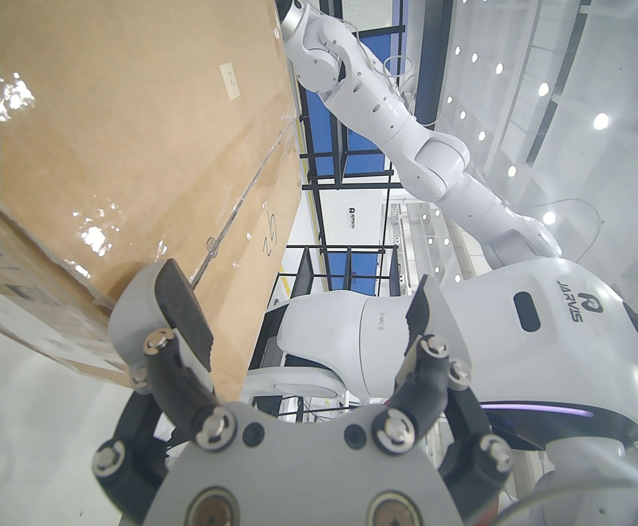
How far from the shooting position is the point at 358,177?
3.11m

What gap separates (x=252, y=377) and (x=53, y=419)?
1.419 ft

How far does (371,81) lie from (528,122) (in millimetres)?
4983

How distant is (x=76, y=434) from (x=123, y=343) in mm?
245

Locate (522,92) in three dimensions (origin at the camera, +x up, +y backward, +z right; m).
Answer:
(2.778, -3.454, 3.460)

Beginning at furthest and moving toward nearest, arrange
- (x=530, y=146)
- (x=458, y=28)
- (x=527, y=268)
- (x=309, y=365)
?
(x=458, y=28) → (x=530, y=146) → (x=309, y=365) → (x=527, y=268)

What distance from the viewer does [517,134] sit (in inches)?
145.72

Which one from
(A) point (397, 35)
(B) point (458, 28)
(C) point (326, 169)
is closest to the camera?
(A) point (397, 35)

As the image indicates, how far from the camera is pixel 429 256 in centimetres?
437.4

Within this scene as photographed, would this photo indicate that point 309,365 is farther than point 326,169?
No

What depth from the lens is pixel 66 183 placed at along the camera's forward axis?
0.223 ft

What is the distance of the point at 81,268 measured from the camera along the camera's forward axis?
7.4 cm

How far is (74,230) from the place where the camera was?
0.07 meters

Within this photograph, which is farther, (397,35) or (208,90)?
(397,35)

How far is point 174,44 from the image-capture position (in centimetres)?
10.4

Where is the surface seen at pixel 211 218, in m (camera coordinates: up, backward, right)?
(0.029, -0.141, -0.056)

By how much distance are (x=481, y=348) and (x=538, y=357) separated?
0.07 meters

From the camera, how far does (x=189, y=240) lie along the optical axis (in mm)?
127

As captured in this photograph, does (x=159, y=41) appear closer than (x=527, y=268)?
Yes

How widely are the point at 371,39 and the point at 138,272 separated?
9.773 ft

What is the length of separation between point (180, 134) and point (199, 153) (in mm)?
16

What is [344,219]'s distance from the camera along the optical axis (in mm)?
3565

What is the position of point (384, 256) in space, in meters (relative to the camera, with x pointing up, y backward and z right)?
(0.153, -3.424, 1.140)
